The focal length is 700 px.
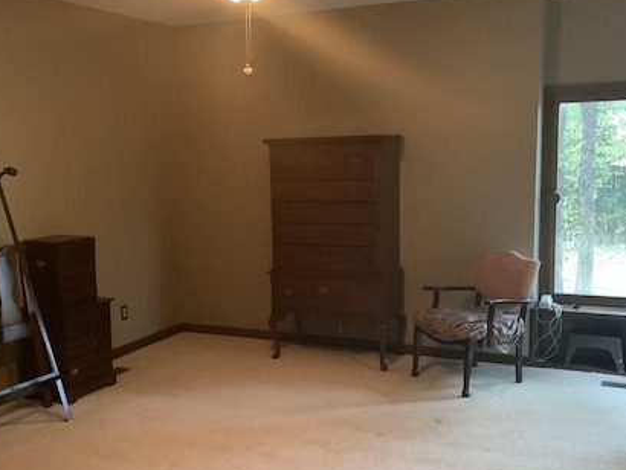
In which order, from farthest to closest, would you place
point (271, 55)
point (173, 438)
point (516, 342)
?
point (271, 55) → point (516, 342) → point (173, 438)

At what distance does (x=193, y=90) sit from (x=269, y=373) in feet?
7.42

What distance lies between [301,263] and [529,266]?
56.4 inches

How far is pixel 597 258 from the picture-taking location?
4595mm

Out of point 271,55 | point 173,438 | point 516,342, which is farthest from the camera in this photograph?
point 271,55

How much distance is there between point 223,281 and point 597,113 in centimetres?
288

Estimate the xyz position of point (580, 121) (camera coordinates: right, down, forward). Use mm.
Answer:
(1714, -727, 4557)

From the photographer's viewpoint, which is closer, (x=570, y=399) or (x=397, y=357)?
(x=570, y=399)

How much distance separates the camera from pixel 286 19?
4966 mm

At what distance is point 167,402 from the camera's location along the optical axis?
3936 millimetres

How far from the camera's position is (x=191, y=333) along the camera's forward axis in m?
5.51

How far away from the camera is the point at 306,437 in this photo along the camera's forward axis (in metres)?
3.43

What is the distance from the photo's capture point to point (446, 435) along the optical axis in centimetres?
344

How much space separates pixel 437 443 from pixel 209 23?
136 inches

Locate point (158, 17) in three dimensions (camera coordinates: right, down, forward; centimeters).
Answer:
(-110, -154, 497)

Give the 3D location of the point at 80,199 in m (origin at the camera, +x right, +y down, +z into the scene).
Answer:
(-1.51, -0.23, 4.52)

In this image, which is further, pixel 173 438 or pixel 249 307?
pixel 249 307

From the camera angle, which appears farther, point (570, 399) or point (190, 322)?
point (190, 322)

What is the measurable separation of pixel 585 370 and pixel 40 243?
133 inches

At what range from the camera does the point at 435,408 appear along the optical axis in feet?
12.5

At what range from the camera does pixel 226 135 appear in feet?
17.3

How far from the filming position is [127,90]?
193 inches

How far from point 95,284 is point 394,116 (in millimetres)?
2223
